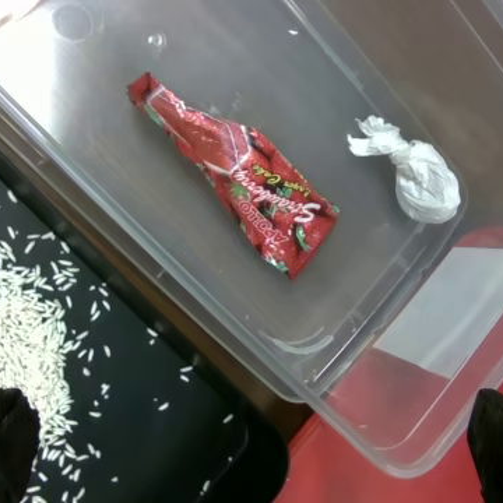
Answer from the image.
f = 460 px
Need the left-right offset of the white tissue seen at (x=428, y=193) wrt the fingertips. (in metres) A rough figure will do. Roughly 0.10 metres to the right for the white tissue seen at (x=428, y=193).
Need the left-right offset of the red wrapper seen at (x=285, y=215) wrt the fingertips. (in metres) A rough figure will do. Roughly 0.02 metres to the right for the red wrapper seen at (x=285, y=215).
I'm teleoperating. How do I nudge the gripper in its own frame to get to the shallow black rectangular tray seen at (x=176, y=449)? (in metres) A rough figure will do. In the end effector's own frame, reaching the shallow black rectangular tray seen at (x=176, y=449) takes a move of 0.04 metres to the left, 0.13 metres down and 0.10 metres forward.
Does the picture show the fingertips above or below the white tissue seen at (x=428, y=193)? The fingertips appear below the white tissue seen at (x=428, y=193) in the picture.
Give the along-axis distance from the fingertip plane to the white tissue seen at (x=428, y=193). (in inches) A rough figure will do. Still 7 inches.
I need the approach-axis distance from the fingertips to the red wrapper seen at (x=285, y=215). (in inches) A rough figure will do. About 7 inches, forward only.
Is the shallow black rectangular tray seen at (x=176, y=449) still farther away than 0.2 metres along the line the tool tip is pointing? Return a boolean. False
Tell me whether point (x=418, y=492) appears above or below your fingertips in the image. In the image, point (x=418, y=492) is below the fingertips.
